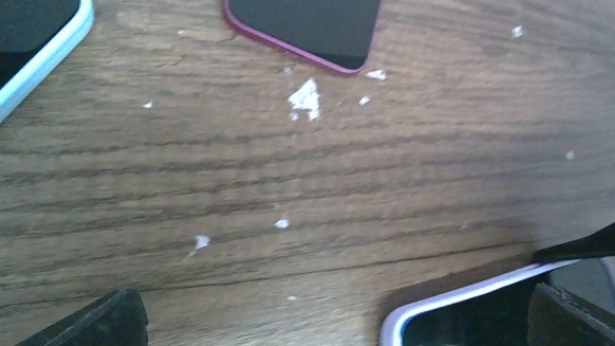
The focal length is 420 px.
### Gripper to the right of the pink phone case at (231, 20)?
yes

### To put the pink phone case at (231, 20) where the white case at (6, 99) is, should it go right or left in the photo?
left

### On screen, is the white case at (6, 99) positioned down or up compared with the pink phone case at (231, 20)?
down

### Picture the gripper moving 1 inch forward the way it points: would its fingertips end up past the white case at (6, 99)?
no

